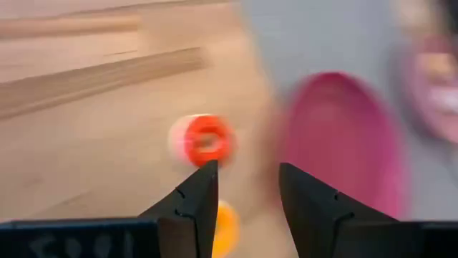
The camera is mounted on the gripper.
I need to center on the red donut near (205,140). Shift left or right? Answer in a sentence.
The red donut near (205,140) is positioned to the gripper's left.
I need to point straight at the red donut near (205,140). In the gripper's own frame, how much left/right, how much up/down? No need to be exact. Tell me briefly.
Go 3 cm to the left and 2 cm down.
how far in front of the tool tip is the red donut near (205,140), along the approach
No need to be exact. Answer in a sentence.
The axial distance from the jaws to the red donut near (205,140) is 9 cm.
